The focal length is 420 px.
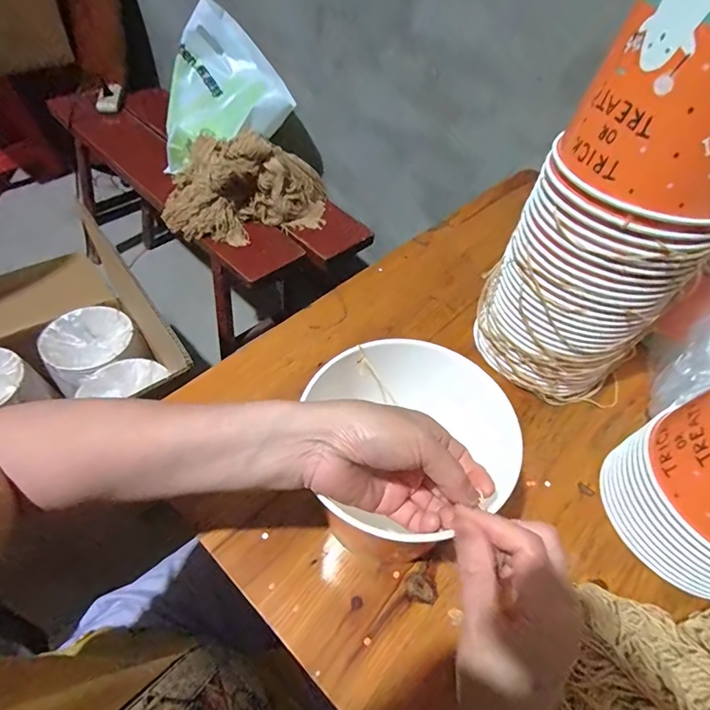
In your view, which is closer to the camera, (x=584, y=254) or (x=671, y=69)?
(x=671, y=69)

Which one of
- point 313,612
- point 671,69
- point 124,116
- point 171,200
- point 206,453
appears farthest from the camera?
point 124,116

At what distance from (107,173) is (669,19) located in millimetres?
1971

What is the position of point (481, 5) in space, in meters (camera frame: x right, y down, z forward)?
(0.225, -0.621, 0.783)

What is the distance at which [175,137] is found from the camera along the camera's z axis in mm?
1052

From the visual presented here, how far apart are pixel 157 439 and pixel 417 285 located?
17.23 inches

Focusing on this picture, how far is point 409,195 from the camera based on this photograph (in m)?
1.129

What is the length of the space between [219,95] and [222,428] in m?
1.089

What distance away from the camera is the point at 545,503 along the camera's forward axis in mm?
414

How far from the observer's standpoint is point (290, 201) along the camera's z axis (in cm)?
97.9

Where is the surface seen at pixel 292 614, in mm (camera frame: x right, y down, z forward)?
(-52, 217, 337)

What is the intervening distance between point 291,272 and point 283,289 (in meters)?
0.049

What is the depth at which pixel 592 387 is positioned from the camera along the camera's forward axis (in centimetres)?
50.2

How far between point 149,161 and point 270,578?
153.0 cm

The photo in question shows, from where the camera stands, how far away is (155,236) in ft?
5.370

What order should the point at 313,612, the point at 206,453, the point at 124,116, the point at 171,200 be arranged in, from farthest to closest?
the point at 124,116
the point at 171,200
the point at 313,612
the point at 206,453

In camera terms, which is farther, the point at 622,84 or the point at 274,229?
the point at 274,229

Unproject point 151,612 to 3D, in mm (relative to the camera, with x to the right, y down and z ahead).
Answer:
(-219, 277, 435)

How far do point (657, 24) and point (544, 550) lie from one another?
1.105ft

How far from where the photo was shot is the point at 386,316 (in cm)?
56.2

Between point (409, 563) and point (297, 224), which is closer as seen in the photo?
point (409, 563)

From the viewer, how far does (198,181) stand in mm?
917

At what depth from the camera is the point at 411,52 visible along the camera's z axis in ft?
2.947
